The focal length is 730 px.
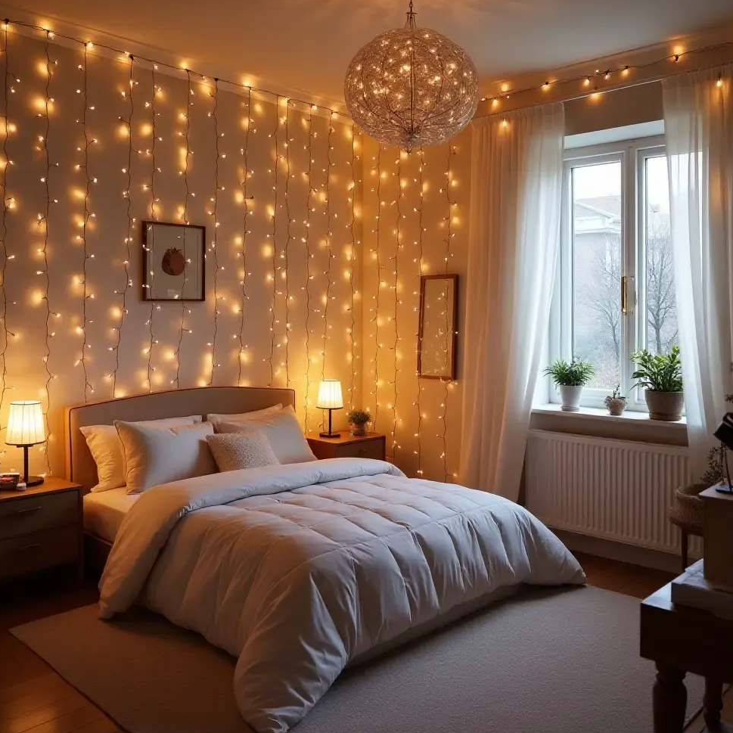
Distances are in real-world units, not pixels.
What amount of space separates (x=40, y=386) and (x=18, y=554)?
0.93m

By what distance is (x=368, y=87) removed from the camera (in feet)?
10.7

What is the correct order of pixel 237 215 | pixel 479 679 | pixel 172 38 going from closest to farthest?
pixel 479 679, pixel 172 38, pixel 237 215

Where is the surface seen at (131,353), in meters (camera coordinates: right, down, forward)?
(-1.42, -0.08, 4.38)

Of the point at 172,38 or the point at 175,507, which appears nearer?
the point at 175,507

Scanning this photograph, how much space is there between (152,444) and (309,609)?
5.48 feet

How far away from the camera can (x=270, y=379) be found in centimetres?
512

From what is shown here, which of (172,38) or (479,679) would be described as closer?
(479,679)

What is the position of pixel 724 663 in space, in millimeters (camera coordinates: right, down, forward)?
(775, 642, 1580)

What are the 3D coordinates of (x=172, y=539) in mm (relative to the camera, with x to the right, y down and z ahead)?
(-873, 781, 3278)

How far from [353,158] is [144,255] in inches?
77.2

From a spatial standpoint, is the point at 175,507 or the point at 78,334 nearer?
the point at 175,507

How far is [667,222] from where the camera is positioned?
4.41 metres

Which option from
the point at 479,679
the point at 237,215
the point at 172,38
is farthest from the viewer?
the point at 237,215

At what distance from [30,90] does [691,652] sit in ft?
13.1

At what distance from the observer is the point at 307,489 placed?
12.3ft

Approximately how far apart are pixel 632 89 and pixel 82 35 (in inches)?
124

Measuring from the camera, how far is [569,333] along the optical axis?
486cm

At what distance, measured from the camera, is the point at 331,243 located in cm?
545

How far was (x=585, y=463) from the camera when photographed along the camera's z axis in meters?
4.42

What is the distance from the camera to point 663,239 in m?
4.44

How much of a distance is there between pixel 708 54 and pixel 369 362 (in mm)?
3012

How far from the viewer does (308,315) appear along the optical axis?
210 inches
